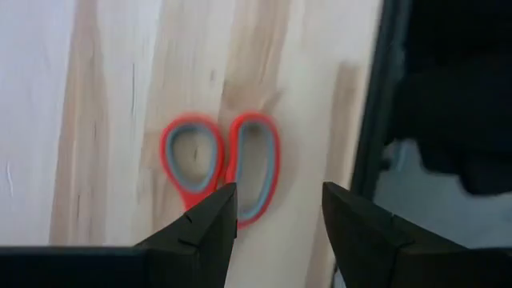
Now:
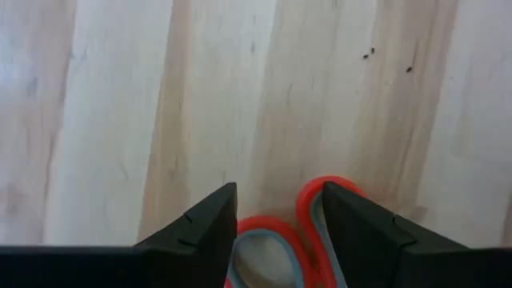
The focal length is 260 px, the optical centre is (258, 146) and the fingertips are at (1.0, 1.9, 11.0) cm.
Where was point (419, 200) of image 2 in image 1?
[277, 84]
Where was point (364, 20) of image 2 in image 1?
out of view
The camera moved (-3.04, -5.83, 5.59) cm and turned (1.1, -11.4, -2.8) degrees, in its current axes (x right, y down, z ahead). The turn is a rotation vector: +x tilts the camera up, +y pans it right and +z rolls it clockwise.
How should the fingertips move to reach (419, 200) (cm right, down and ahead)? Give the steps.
Match in image 1: (277, 84)
Lens distortion: small
Without the rotation = (277, 84) rotated by (-1.1, 11.4, 2.8) degrees = (333, 89)
Parallax in y = 89 - 200 = -111 px
Pixels from centre = 89 - 146 = -57 px
Depth = (focal length × move down - pixels from centre × move ahead) / parallax = (260 × (-5.83) - (-57) × 5.59) / (-111) = (-1515.8 - (-318.63)) / (-111) = -1197.17 / (-111) = 10.8 cm
Right of the camera = (x - centre x) × depth / focal length = (419 - 258) × 10.8 / 260 = 6.7 cm
Down from the camera = (y - centre y) × depth / focal length = (200 - 146) × 10.8 / 260 = 2.2 cm
Offset = (right, down, depth) - fingertips = (6.7, 2.2, 10.8) - (1.0, 1.9, 11.0) = (5.7, 0.3, -0.2) cm
Would closing now pinch that exact spot? no
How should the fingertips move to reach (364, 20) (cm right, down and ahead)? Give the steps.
Match in image 1: out of view, so can't triangulate
Depth by eye ≈ 11.2 cm
Right of the camera = (x - centre x) × depth / focal length = (364 - 258) × 11.2 / 260 = 4.6 cm
Down from the camera = (y - centre y) × depth / focal length = (20 - 146) × 11.2 / 260 = -5.4 cm
Offset = (right, down, depth) - fingertips = (4.6, -5.4, 11.2) - (1.0, 1.9, 11.0) = (3.6, -7.3, 0.2) cm
Would closing now pinch that exact spot? no
